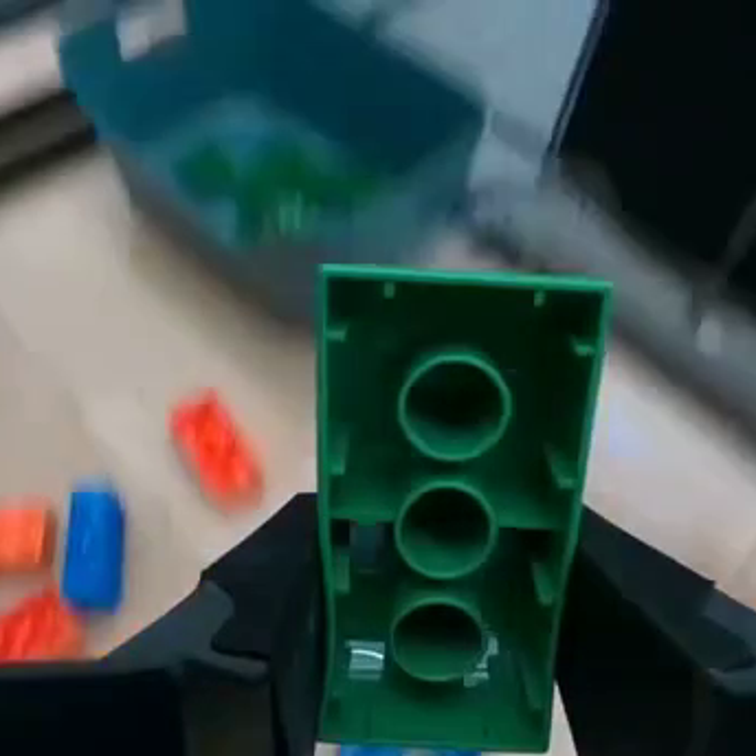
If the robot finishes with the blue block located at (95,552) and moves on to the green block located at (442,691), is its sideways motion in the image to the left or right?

Right.

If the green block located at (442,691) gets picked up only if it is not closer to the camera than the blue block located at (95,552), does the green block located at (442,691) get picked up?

No.

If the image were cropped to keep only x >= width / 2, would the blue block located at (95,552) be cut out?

Yes.

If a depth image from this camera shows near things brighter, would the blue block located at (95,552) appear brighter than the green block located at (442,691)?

No.

